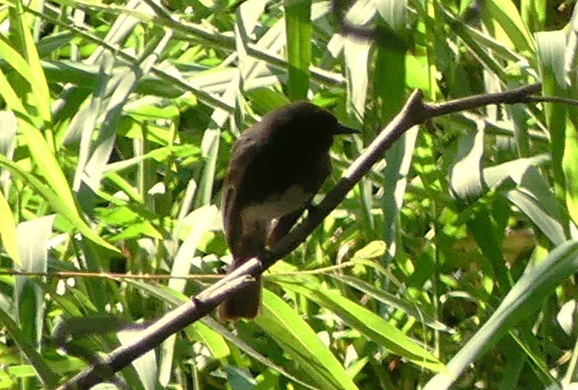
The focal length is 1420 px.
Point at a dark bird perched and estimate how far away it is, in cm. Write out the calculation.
Location: (272, 187)
Opposite edges: (220, 317), (307, 103)
Size in pixels = √((307 - 220)² + (317 - 103)²) = 231 px
True size ≈ 14.6 cm
Distance = focal length · true size / size in pixels = 1420 · 14.6 / 231 = 89.7 cm
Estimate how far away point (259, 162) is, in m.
0.903
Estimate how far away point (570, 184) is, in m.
0.732
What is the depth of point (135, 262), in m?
0.895
